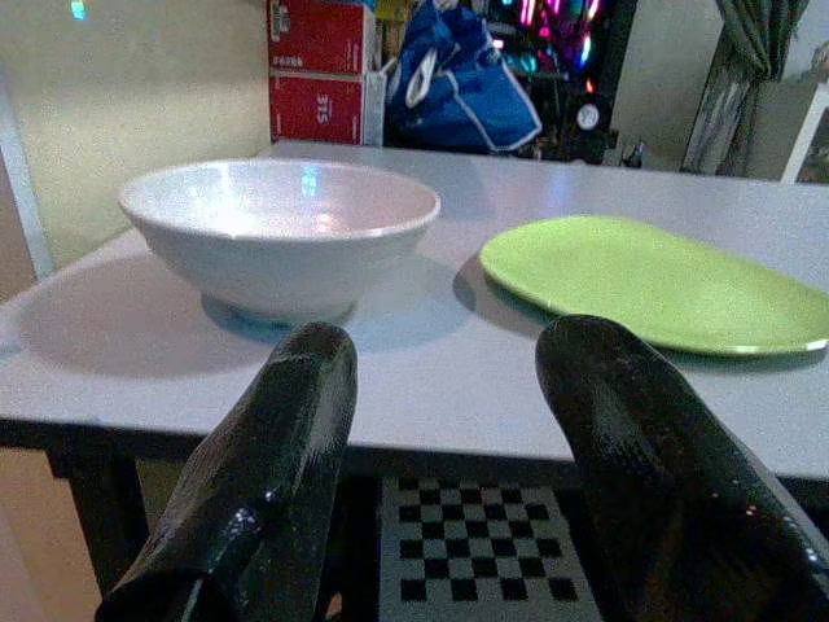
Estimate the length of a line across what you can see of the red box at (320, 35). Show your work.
Real span: about 17.0 cm
Opposite edges: (268, 33), (374, 39)
Span in pixels = sqrt((374 - 268)^2 + (39 - 33)^2) = 106 px
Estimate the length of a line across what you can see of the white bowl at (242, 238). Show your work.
Real span: about 12.1 cm
Opposite edges: (143, 233), (413, 248)
Span in pixels = sqrt((413 - 143)^2 + (248 - 233)^2) = 270 px
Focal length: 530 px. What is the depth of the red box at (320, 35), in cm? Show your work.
Depth = focal length * real span / span in pixels = 530 * 17.0 / 106 = 85.0 cm
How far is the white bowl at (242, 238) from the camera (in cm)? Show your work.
Depth = focal length * real span / span in pixels = 530 * 12.1 / 270 = 23.8 cm
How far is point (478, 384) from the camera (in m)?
0.247
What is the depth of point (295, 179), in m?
0.346
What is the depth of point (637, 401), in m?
0.070
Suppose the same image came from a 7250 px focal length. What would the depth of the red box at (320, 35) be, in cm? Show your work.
Depth = focal length * real span / span in pixels = 7250 * 17.0 / 106 = 1162.7 cm
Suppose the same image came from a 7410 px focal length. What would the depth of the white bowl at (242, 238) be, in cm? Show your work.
Depth = focal length * real span / span in pixels = 7410 * 12.1 / 270 = 332.1 cm
